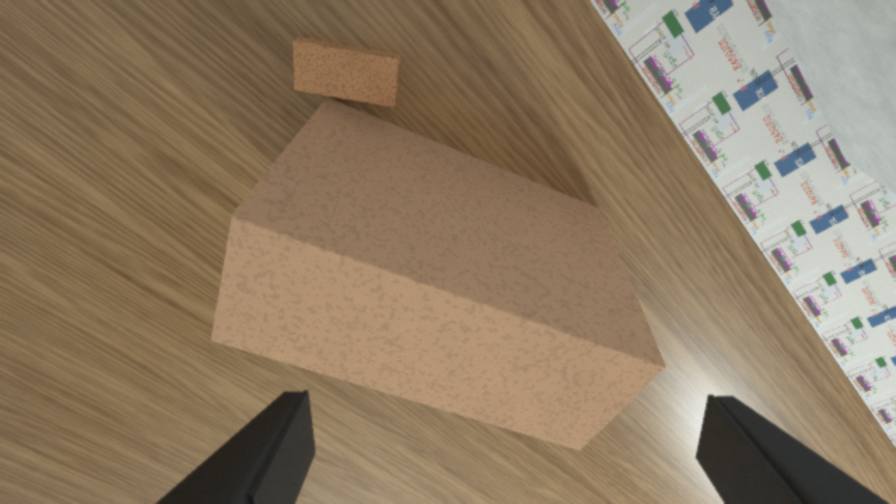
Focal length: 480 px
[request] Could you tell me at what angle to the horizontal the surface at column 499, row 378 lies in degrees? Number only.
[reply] 0
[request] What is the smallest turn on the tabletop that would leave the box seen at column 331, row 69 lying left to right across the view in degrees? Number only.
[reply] 9
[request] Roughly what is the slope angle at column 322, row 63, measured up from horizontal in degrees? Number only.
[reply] 0
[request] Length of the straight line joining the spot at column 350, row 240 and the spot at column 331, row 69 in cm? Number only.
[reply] 16.6
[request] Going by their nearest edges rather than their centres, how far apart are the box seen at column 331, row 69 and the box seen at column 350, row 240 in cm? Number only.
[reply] 0.6
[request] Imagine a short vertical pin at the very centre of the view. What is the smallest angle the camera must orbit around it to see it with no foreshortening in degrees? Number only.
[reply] 55
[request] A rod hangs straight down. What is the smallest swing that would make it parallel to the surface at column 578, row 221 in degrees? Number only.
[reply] 0
